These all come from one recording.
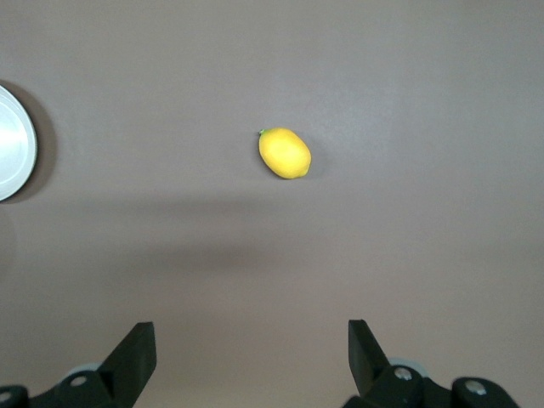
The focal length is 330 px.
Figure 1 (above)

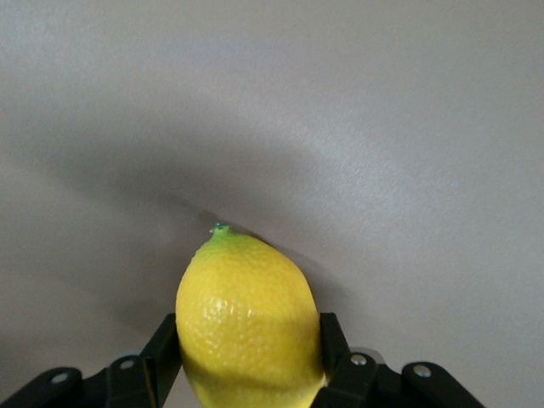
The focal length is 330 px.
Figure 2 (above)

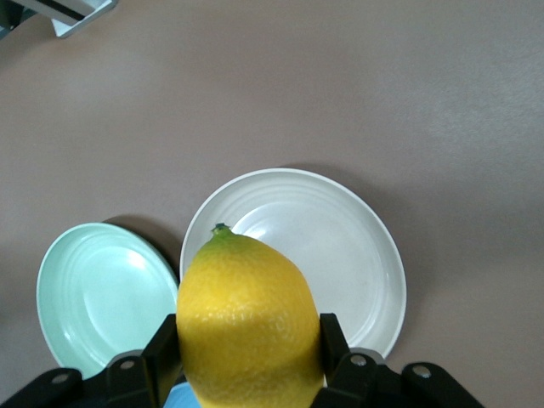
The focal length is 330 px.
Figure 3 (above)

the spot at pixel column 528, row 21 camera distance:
230 millimeters.
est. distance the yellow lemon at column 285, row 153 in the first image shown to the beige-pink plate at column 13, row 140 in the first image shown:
428 millimeters.
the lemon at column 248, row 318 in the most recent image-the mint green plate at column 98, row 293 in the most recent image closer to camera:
The lemon.
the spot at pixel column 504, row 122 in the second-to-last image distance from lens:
165 millimeters.
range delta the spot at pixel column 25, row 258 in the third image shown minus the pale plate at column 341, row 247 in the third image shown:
138 millimeters.
